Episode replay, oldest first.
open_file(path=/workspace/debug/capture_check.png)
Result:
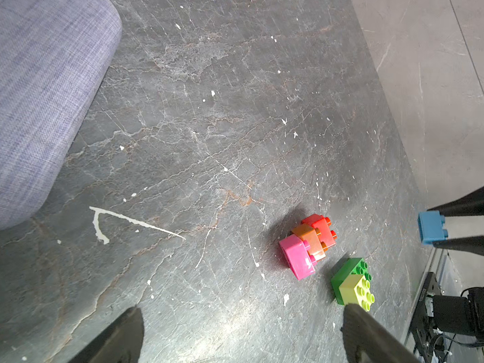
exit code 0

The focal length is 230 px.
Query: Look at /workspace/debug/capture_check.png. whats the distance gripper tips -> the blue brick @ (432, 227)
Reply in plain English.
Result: It's 27.9 cm.
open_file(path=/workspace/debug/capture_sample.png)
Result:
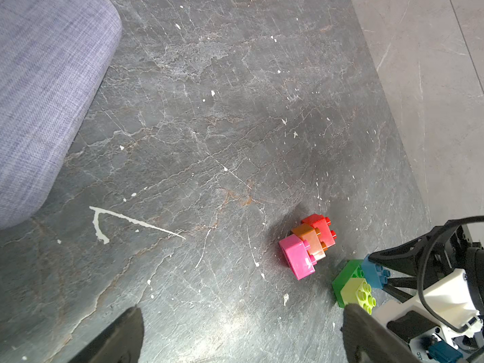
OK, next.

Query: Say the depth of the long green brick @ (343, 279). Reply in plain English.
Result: Around 29.2 cm.
